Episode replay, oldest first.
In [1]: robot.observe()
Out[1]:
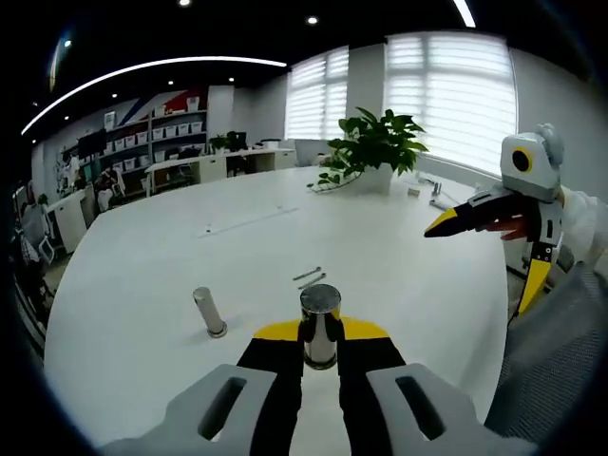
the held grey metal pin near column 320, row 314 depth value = 0.1 meters
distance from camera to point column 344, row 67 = 2.4 meters
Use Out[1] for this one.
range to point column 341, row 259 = 0.4 meters
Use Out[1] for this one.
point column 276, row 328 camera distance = 0.1 meters
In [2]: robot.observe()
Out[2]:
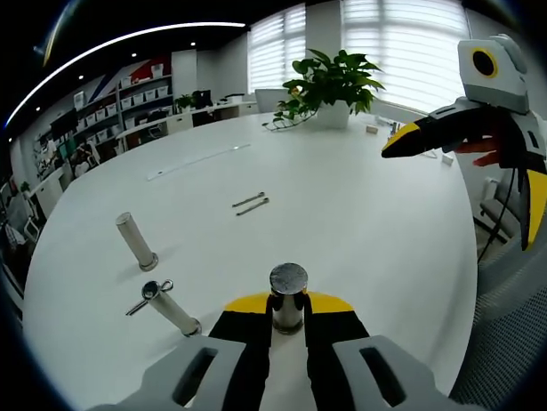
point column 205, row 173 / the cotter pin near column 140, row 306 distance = 0.3 meters
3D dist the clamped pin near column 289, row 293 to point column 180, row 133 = 0.9 meters
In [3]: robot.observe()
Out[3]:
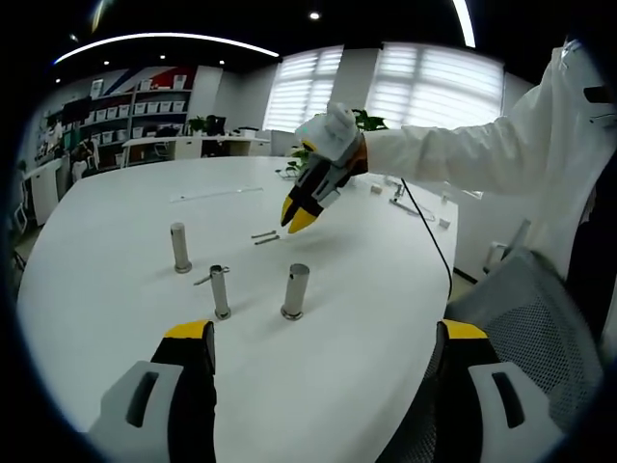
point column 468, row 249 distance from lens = 1.9 meters
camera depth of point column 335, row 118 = 0.2 meters
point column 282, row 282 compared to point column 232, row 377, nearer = point column 232, row 377
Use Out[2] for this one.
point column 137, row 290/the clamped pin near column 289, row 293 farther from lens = point column 137, row 290
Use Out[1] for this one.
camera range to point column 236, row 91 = 4.2 meters
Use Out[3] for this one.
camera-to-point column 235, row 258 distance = 0.3 meters
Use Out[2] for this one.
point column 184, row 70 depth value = 3.7 meters
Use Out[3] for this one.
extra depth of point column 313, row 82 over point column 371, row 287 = 2.5 meters
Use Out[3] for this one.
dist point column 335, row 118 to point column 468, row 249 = 2.4 meters
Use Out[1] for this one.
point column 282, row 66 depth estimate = 3.4 meters
